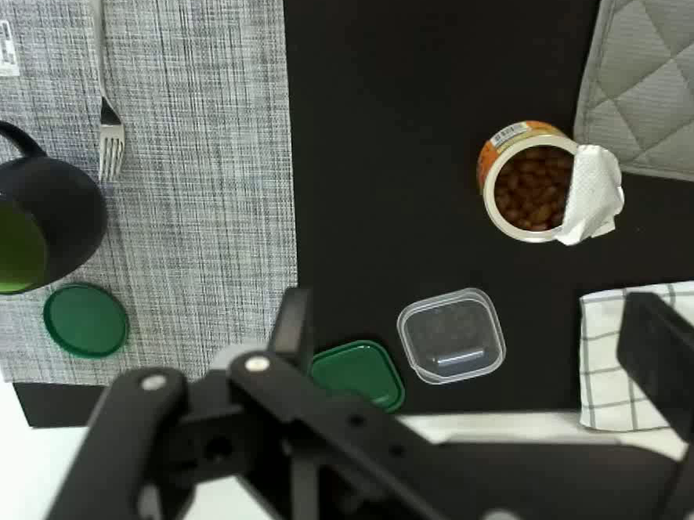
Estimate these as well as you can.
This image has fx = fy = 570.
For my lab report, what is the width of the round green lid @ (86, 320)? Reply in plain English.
The physical width of the round green lid @ (86, 320) comes out to 8.7 centimetres.

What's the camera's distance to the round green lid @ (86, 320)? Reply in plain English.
Seen from the camera, the round green lid @ (86, 320) lies at a depth of 59.3 centimetres.

